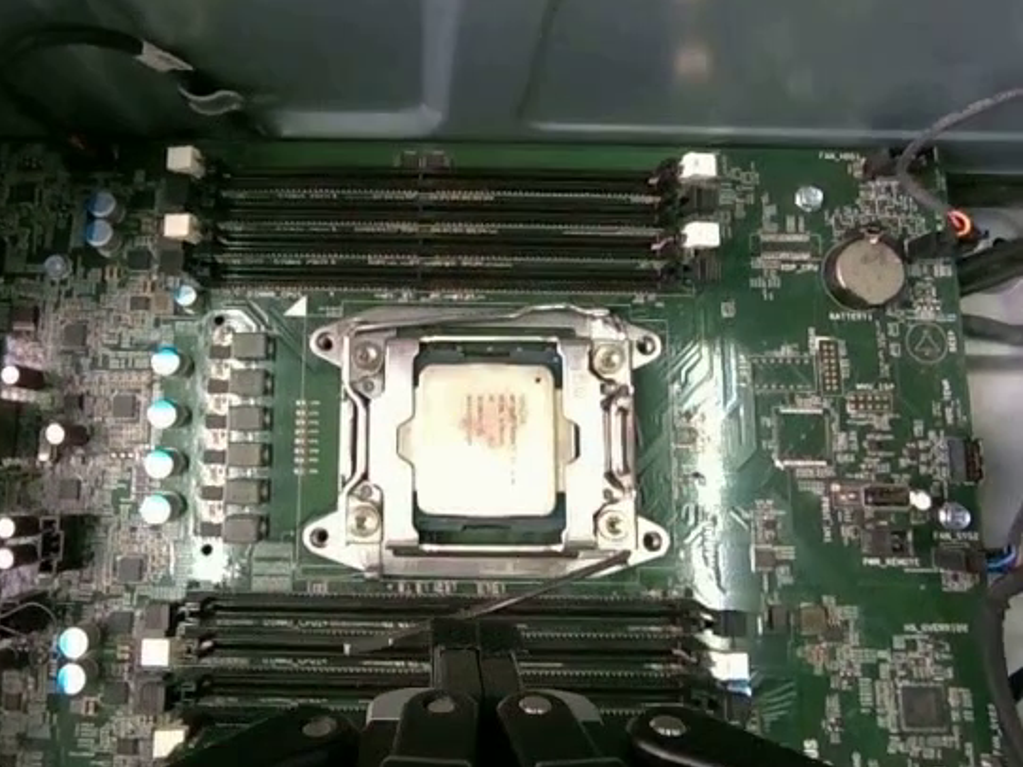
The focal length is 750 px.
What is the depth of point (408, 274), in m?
0.222
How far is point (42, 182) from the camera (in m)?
0.230
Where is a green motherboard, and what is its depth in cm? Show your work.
Pixel: (370, 306)
Opposite edges: (42, 460), (978, 460)
Apparent size = 978 - 42 = 936 px
Real size ≈ 26.7 cm
Distance from the camera = focal length * real size / apparent size = 750 * 26.7 / 936 = 21.4 cm
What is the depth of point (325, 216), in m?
0.223
